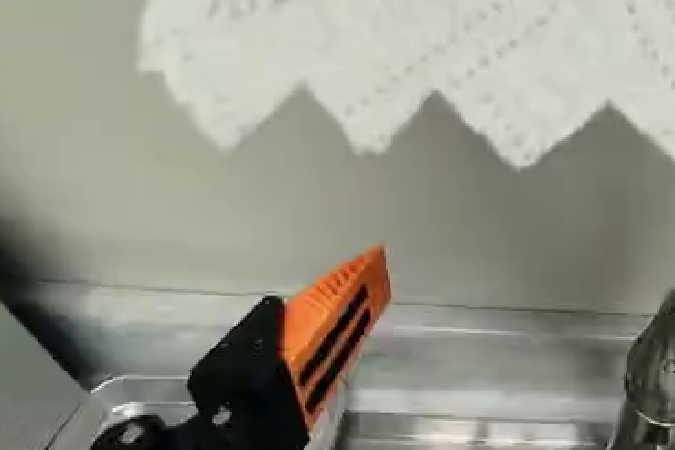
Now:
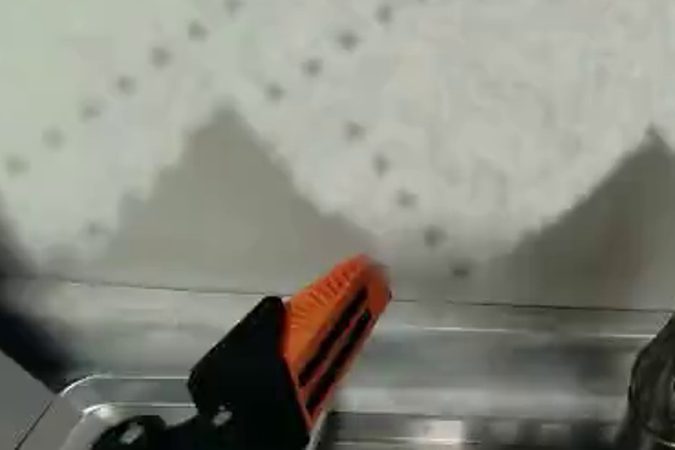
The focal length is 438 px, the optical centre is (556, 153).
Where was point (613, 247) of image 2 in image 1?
[610, 252]
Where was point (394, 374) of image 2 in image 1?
[406, 375]
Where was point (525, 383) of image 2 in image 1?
[529, 384]
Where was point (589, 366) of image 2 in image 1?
[589, 368]
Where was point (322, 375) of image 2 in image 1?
on the gripper
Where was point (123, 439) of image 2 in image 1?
on the gripper
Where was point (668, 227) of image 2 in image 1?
[660, 232]
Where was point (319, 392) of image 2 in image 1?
on the gripper
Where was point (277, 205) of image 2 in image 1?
[306, 212]
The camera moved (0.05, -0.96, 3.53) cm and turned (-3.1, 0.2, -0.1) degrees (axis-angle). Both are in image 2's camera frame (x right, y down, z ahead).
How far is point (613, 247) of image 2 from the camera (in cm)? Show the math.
Same point in image 1: (610, 252)
Lens distortion: small
Without the rotation = (610, 252) rotated by (3.1, -0.2, 0.1) degrees = (608, 227)
Parallax in y = 227 - 247 = -20 px
Pixels from centre = 227 - 153 = 74 px
Depth = (focal length · move down - pixels from centre · move ahead) / parallax = (438 · (-0.96) - 74 · 3.53) / (-20) = (-420.48 - 261.22) / (-20) = -681.7 / (-20) = 34.1 cm
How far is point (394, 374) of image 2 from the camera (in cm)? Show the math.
Same point in image 1: (406, 375)
Lens distortion: small
Without the rotation = (406, 375) rotated by (3.1, -0.2, 0.1) degrees = (408, 346)
Parallax in y = 346 - 374 = -28 px
Pixels from centre = 346 - 153 = 193 px
Depth = (focal length · move down - pixels from centre · move ahead) / parallax = (438 · (-0.96) - 193 · 3.53) / (-28) = (-420.48 - 681.29) / (-28) = -1101.77 / (-28) = 39.3 cm
